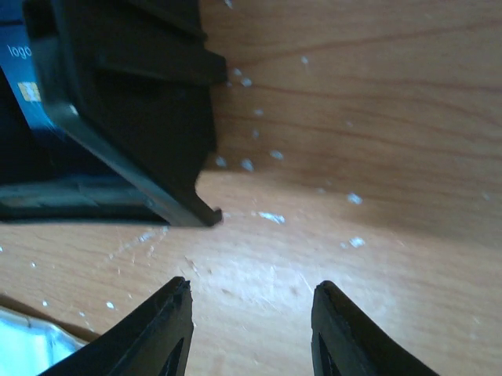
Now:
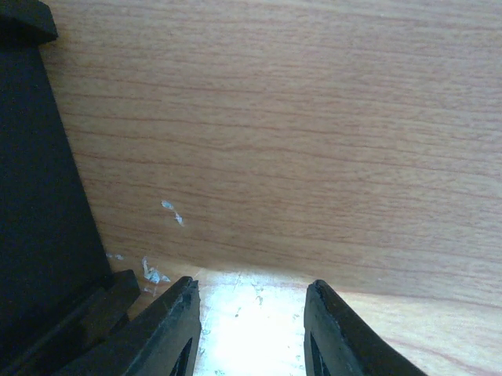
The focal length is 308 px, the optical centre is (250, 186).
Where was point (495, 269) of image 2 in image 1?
out of view
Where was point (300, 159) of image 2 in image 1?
out of view
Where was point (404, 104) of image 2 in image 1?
out of view
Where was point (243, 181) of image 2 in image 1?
out of view
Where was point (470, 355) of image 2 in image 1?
out of view
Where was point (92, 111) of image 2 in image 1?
out of view
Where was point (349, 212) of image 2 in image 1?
out of view
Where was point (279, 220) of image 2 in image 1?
out of view
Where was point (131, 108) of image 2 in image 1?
out of view
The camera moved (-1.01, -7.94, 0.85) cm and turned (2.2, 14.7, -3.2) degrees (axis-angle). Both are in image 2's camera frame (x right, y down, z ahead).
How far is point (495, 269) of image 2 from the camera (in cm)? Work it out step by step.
Match in image 1: out of view, so can't triangulate
Depth by eye: about 9.8 cm
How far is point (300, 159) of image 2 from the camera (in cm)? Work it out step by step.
Match in image 1: out of view, so can't triangulate
Depth by eye: about 9.9 cm
